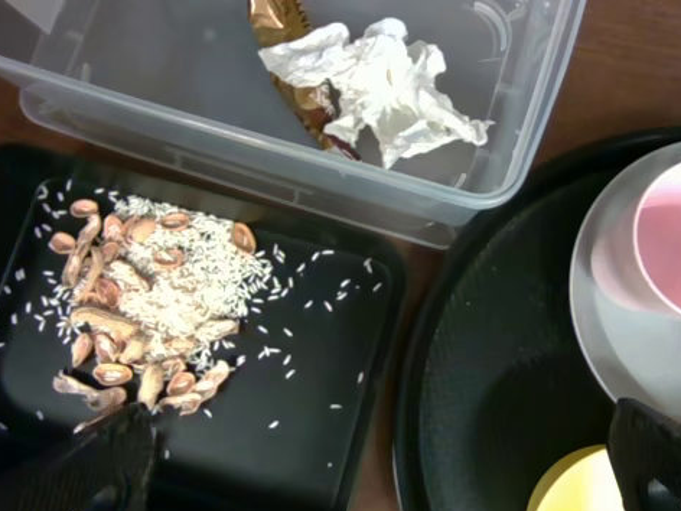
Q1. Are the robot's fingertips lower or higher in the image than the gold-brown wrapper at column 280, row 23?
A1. lower

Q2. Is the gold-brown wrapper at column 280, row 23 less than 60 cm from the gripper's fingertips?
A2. yes

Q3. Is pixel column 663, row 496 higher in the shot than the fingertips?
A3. no

